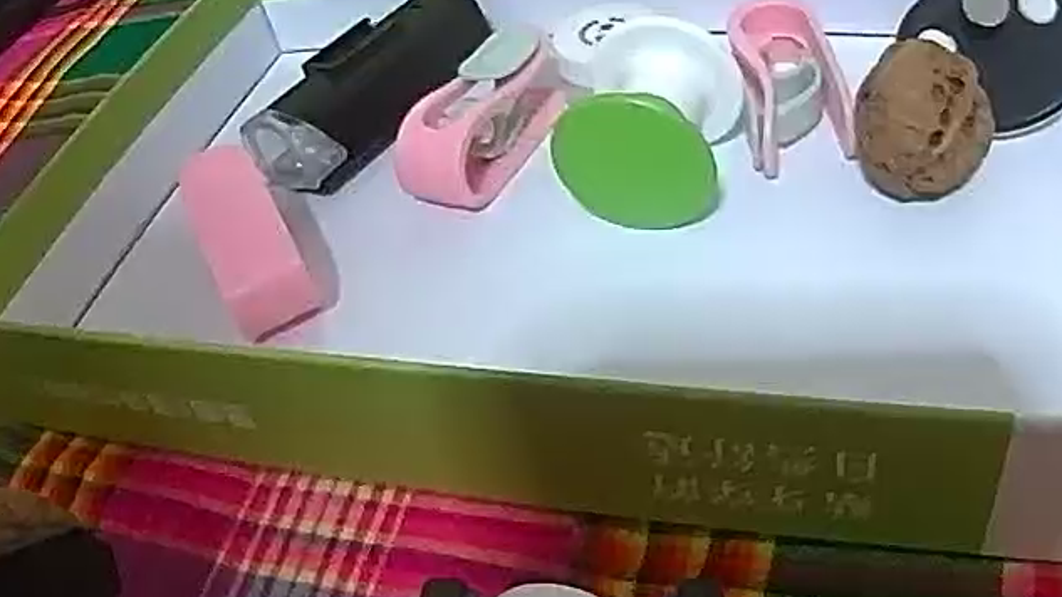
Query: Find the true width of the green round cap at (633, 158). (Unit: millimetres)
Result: 33 mm
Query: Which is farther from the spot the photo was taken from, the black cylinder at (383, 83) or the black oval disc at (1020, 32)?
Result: the black cylinder
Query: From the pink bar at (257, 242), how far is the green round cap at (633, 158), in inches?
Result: 3.0 in
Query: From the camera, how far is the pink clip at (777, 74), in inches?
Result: 8.3 in
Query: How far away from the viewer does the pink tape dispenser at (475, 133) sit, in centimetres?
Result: 21.8 cm
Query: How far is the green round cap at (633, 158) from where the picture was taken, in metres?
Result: 0.197 m
